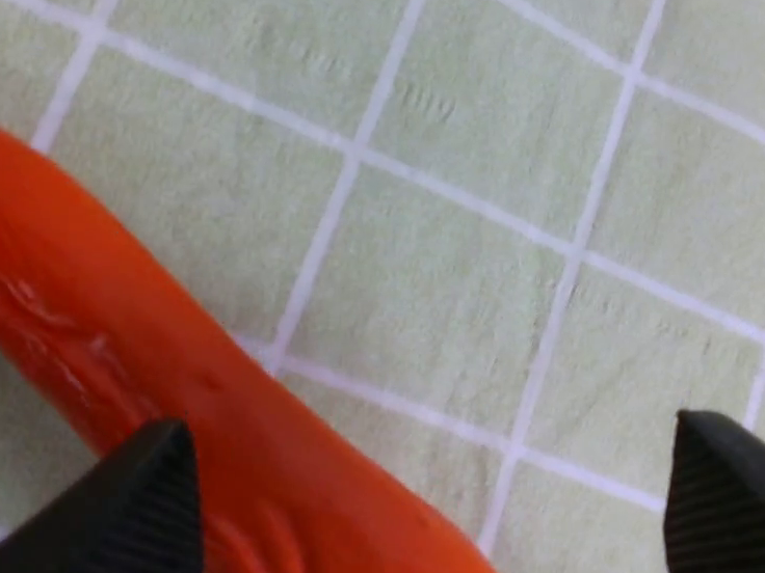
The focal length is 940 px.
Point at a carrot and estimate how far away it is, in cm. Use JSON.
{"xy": [317, 525], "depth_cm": 14.3}
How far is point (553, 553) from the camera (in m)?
0.171
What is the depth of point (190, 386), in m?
0.139
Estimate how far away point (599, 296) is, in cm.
17.9
